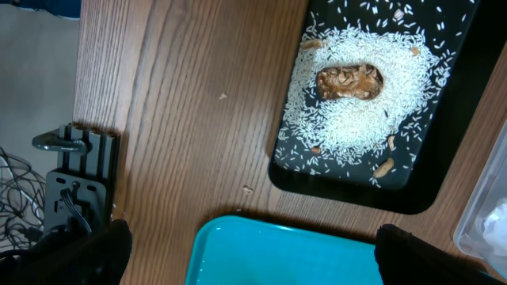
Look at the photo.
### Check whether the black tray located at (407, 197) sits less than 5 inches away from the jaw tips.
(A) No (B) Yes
A

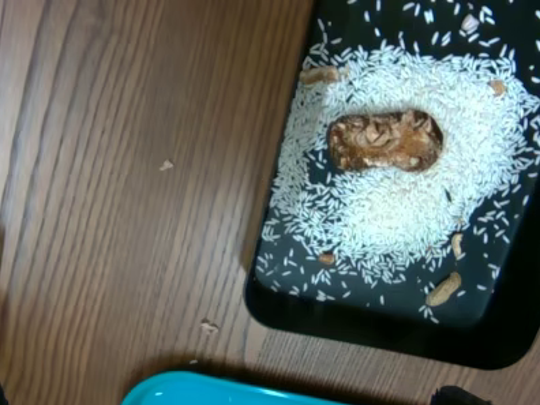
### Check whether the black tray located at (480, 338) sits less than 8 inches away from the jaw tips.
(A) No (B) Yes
A

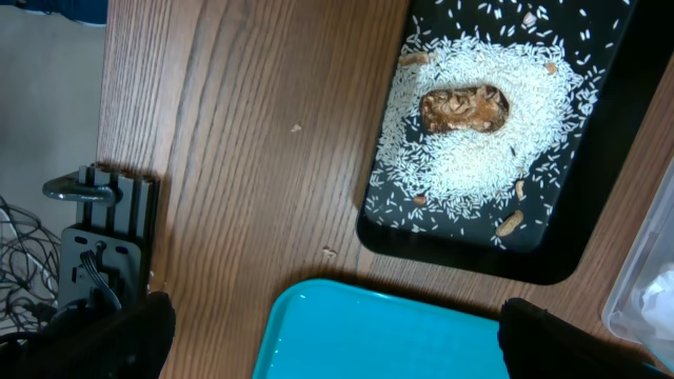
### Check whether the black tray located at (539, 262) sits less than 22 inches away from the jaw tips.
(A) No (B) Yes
B

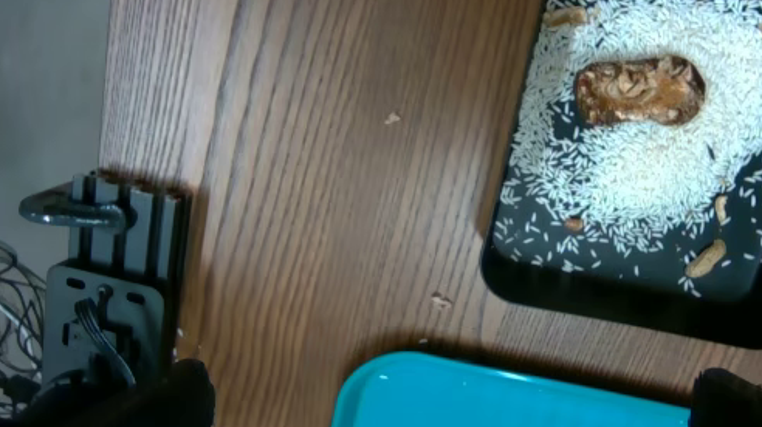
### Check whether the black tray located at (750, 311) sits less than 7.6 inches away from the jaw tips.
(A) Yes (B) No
B

